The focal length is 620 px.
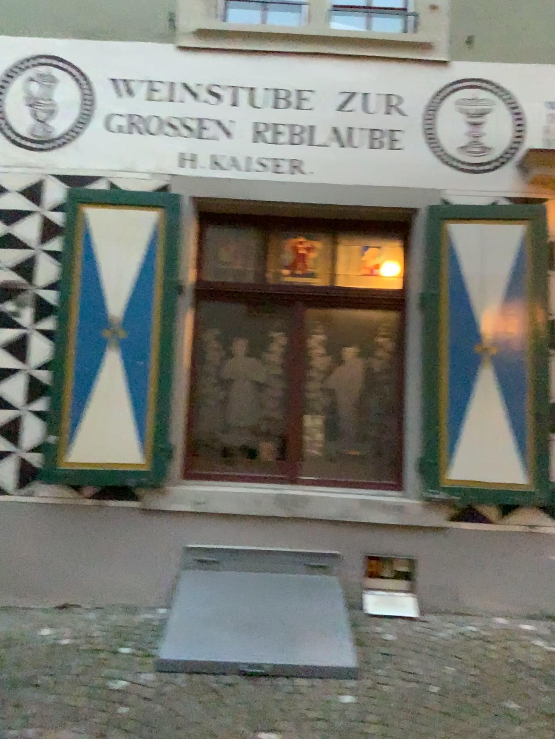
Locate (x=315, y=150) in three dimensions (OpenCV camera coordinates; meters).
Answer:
(0.26, -1.44, 4.20)

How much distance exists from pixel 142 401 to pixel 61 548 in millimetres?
1044

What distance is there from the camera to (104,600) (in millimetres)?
3801

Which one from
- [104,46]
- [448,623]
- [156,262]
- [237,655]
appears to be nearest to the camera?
[237,655]

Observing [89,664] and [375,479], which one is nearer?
[89,664]

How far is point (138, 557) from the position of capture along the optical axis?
3.84 metres

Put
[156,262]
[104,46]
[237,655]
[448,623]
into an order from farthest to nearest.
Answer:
[104,46], [156,262], [448,623], [237,655]

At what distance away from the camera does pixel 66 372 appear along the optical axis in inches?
156

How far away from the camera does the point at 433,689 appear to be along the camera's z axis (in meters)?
2.85

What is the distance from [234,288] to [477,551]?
90.8 inches

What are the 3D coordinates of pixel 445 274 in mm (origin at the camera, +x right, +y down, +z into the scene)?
(1089, -563, 3992)

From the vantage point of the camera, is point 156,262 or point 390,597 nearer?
point 390,597

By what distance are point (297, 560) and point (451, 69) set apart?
3.44 meters

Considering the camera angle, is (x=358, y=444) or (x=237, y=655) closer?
(x=237, y=655)

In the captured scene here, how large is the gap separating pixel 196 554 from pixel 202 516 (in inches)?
9.0

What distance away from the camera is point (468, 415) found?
12.6 ft

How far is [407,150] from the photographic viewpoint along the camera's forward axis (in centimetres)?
418

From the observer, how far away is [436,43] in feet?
14.0

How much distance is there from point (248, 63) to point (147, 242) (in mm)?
1454

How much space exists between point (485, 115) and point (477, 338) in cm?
156

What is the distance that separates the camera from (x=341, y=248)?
4504mm

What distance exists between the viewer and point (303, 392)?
13.8 feet

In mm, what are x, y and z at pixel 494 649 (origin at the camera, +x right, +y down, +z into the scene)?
(1157, 1531, 3285)
